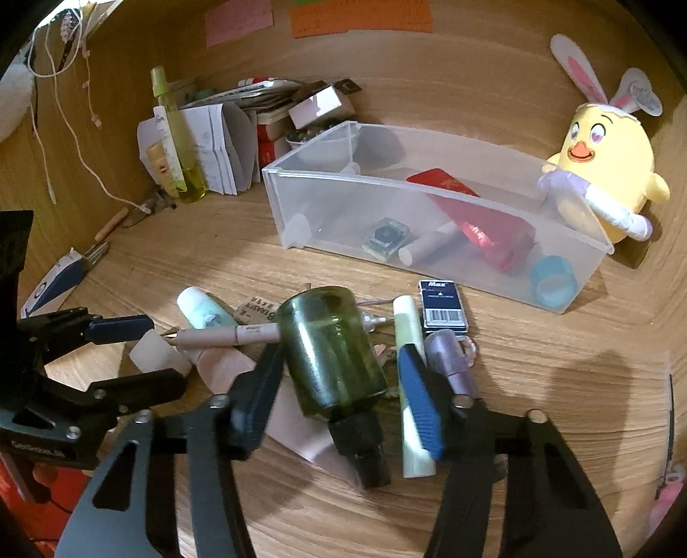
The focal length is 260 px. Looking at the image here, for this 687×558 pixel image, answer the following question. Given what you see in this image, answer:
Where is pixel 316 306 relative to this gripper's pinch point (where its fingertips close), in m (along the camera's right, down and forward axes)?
(-0.010, -0.027, -0.015)

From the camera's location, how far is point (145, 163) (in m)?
0.339

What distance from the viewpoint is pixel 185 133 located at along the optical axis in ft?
0.910

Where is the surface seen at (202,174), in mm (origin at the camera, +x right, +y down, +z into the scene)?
(-200, -165, 330)

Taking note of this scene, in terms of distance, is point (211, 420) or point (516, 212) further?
point (516, 212)

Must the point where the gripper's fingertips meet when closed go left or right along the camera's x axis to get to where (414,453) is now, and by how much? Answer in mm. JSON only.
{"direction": "right", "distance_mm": 32}

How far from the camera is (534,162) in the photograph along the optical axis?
0.208m

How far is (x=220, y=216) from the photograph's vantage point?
0.294 m

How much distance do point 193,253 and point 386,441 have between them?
0.806 ft

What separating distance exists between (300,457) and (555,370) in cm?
17.0

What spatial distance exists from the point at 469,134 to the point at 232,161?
331mm

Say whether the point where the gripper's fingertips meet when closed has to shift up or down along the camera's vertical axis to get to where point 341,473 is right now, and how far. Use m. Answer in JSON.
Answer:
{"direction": "down", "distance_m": 0.056}

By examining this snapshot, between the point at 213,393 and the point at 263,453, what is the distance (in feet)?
0.167

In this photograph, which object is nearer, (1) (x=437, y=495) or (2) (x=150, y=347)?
(1) (x=437, y=495)

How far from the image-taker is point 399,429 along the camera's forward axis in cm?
12.2

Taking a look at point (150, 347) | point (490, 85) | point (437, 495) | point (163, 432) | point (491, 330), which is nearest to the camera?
point (163, 432)

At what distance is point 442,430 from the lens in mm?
65

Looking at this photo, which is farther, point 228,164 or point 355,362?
point 228,164

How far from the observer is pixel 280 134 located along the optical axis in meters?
0.322

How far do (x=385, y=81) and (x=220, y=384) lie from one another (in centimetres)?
40.8

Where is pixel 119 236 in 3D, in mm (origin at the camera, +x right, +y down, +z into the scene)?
(-350, -79, 311)

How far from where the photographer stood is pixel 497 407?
122 millimetres

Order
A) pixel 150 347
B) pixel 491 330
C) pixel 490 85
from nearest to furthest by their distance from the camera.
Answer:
pixel 150 347 < pixel 491 330 < pixel 490 85

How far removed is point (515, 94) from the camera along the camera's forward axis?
23.1 cm

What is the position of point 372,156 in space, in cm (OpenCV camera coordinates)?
(4.1, -15.6, 29.4)

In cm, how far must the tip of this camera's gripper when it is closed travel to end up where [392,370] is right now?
3.6

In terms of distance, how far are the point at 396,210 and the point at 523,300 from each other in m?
0.120
